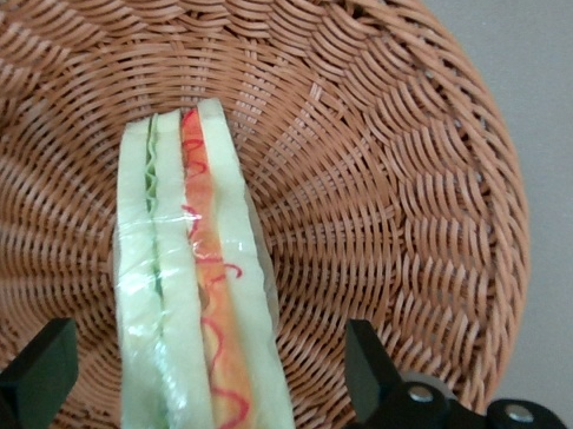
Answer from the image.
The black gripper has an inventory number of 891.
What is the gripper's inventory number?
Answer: 891
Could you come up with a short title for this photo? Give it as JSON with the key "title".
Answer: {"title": "Wrapped Hot Dog in a Wicker Basket"}
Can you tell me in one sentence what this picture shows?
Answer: A hot dog-style sandwich with a squiggle of red sauce, in clear wrapping, lies in a round brown wicker basket, with black gripper fingers at the bottom corners of the view.
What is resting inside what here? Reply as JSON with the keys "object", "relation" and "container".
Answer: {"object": "hot dog-style sandwich in clear wrapping", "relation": "in", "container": "round woven wicker basket"}
